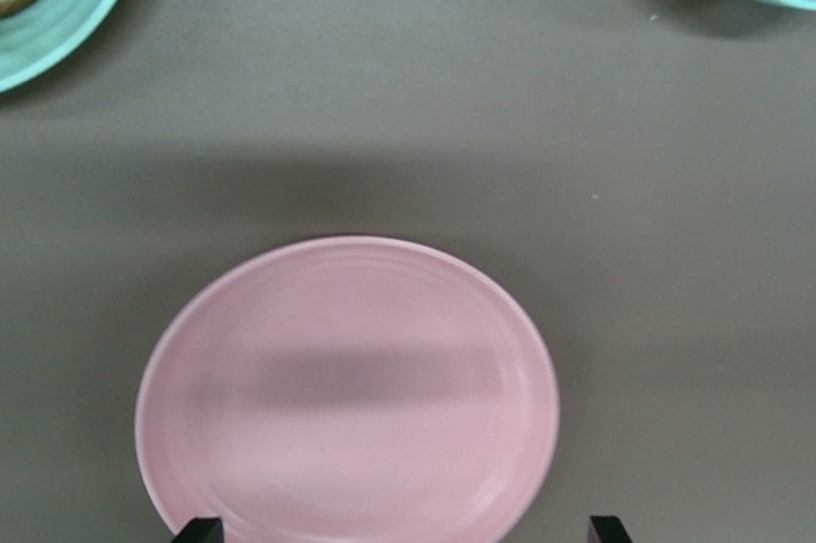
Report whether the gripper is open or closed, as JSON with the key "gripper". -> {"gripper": "open"}
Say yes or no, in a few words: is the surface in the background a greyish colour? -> Yes, it is greyish.
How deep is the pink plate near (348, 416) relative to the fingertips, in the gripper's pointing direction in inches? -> roughly 5.9 inches
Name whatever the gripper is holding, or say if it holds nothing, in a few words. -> Nothing
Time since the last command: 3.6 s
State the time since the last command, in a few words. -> 3.6 s
